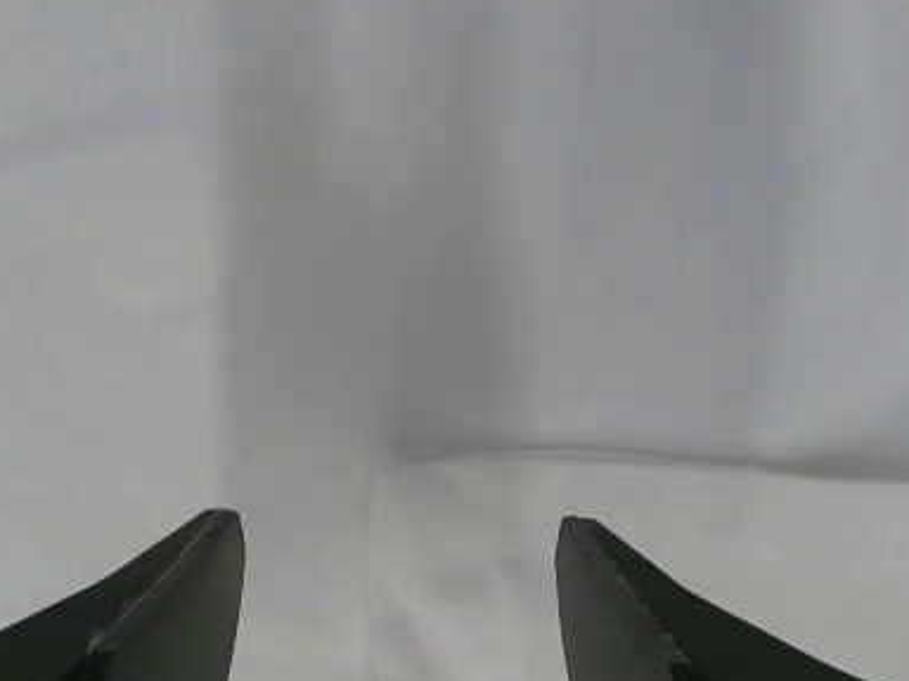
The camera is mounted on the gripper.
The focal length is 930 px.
Q1. Is the white cloth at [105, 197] still farther away than 5 centimeters along the line the tool tip is pointing?
A1. Yep.

Q2. how far sideways is the white cloth from the tool tip
No need to be exact.
A2. 6 centimeters left.

